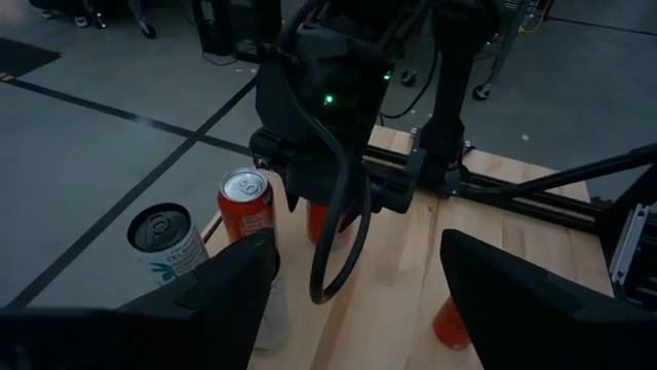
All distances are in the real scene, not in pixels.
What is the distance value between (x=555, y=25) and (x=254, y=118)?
3775 mm

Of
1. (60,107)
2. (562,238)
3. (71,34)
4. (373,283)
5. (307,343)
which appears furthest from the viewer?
(71,34)

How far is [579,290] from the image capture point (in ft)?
0.219

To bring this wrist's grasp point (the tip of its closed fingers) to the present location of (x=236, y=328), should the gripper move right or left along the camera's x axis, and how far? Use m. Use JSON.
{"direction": "left", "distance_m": 0.031}

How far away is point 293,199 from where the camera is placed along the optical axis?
0.391 meters

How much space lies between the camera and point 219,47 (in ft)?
9.703

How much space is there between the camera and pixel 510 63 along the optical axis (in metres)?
3.089

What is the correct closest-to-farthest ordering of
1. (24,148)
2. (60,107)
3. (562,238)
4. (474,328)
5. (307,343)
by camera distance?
(474,328) < (307,343) < (562,238) < (24,148) < (60,107)

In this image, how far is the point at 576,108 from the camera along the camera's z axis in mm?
2597

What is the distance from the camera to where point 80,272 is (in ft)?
4.742

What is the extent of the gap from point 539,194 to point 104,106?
2681 mm

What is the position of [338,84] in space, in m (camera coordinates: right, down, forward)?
(0.006, -0.075, 0.242)

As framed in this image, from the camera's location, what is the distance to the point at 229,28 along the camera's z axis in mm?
2844

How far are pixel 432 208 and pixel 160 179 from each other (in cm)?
165.4

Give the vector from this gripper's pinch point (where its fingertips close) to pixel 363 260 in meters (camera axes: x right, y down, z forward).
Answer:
(0.053, 0.117, 0.517)

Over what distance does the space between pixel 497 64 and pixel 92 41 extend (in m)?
3.530

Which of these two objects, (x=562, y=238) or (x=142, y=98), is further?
(x=142, y=98)

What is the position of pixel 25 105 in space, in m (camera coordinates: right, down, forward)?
(-2.111, -0.572, 2.272)

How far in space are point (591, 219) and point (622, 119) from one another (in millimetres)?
2551

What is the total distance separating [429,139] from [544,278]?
63.8 centimetres

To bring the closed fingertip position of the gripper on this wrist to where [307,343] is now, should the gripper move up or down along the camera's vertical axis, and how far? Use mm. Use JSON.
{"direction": "down", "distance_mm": 159}

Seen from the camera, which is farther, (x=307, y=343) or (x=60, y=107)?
(x=60, y=107)

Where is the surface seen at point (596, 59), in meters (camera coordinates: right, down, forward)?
(2.626, -1.272, 3.239)

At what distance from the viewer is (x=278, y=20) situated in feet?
9.709

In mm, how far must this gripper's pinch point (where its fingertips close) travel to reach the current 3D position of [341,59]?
172

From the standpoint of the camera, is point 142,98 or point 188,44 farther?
point 188,44

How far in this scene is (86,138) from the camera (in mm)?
2076
